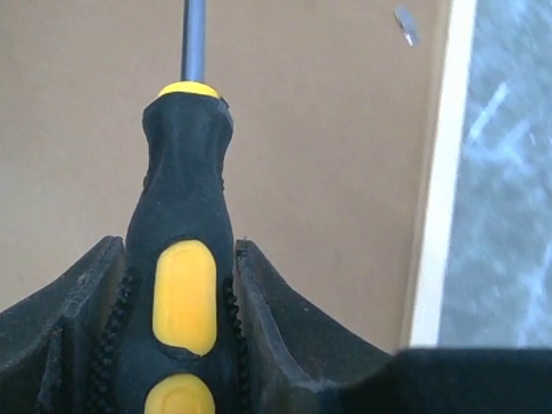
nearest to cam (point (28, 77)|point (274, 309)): point (274, 309)
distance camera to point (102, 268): 4.3 in
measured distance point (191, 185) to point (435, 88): 10.1 in
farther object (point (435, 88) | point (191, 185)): point (435, 88)
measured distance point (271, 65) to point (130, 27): 3.2 in
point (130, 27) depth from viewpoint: 11.9 in
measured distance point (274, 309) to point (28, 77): 9.7 in
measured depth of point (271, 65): 12.6 in
